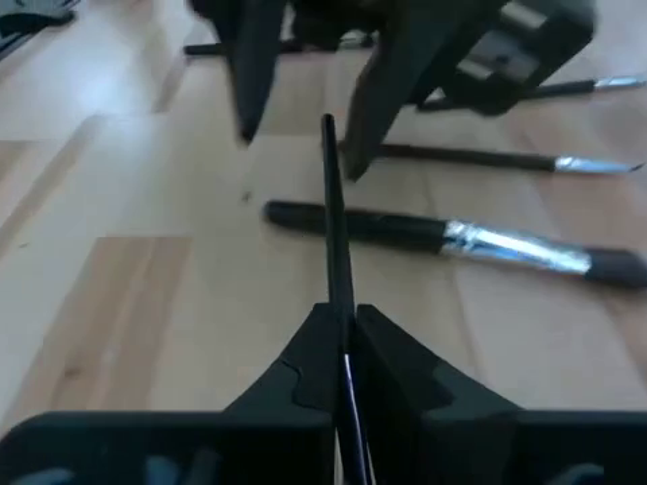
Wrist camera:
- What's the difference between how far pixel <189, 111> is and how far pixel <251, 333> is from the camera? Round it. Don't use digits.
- eleven centimetres
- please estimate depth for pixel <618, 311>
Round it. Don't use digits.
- fourteen centimetres
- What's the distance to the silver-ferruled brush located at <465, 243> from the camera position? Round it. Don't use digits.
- fifteen centimetres
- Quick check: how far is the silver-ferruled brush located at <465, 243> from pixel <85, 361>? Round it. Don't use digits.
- thirteen centimetres
